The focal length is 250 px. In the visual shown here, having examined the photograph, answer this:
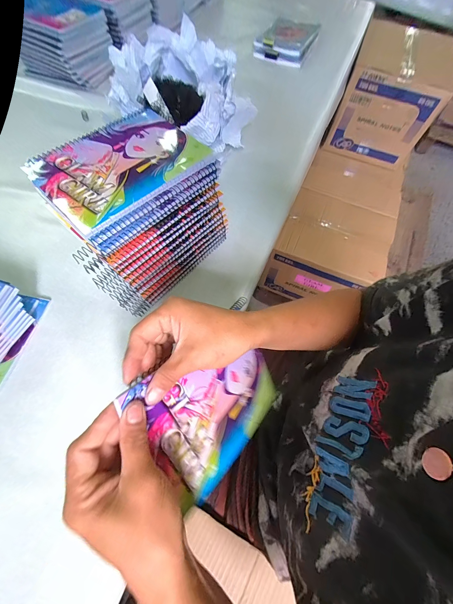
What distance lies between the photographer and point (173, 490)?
186 millimetres

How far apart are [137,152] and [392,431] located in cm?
41.3

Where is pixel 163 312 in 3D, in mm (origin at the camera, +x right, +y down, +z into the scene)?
(-53, 9, 209)

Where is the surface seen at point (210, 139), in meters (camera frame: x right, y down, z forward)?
(-0.035, -0.351, 0.536)

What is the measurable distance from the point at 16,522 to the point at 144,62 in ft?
2.645

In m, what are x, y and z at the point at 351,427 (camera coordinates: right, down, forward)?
(0.114, 0.115, 0.227)

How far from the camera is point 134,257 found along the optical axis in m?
0.326

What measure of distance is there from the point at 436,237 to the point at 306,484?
5.872 feet

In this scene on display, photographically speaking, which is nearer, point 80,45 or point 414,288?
point 414,288

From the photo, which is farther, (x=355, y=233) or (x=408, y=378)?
(x=355, y=233)

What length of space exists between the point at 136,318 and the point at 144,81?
55.1 cm

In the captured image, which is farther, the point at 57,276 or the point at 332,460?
the point at 57,276

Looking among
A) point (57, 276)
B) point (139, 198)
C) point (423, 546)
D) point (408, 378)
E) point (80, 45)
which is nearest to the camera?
point (423, 546)

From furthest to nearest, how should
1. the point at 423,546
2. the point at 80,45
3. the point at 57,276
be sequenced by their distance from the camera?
1. the point at 80,45
2. the point at 57,276
3. the point at 423,546

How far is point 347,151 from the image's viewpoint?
1080 millimetres

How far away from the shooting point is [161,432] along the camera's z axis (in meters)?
0.221

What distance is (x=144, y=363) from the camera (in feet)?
0.720

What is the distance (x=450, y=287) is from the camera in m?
0.198

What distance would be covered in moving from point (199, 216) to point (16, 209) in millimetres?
375

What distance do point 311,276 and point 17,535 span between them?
931 mm

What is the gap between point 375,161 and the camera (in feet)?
3.510

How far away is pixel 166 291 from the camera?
16.02 inches

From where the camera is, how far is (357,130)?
0.997 metres
